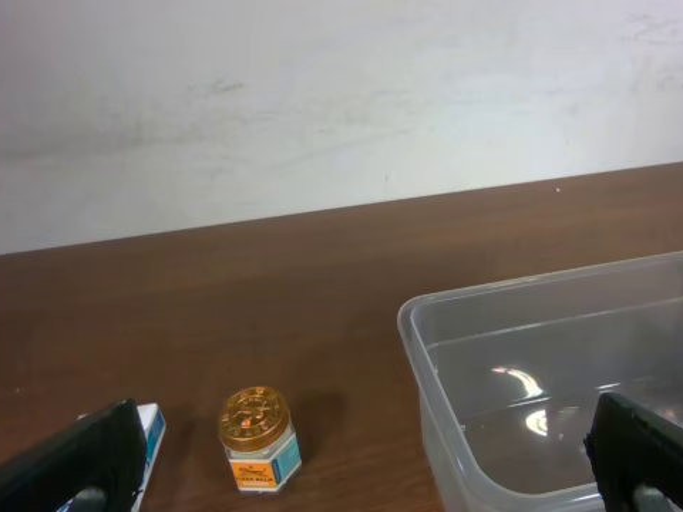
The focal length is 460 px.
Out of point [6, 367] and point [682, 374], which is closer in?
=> point [682, 374]
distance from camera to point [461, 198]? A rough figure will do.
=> 62 cm
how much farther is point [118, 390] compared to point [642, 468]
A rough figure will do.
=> 29 cm
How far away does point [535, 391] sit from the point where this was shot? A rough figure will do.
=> 30 cm
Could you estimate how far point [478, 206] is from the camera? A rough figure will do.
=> 60 cm
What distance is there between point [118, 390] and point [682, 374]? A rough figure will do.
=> 41 cm
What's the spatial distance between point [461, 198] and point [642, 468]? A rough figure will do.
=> 57 cm
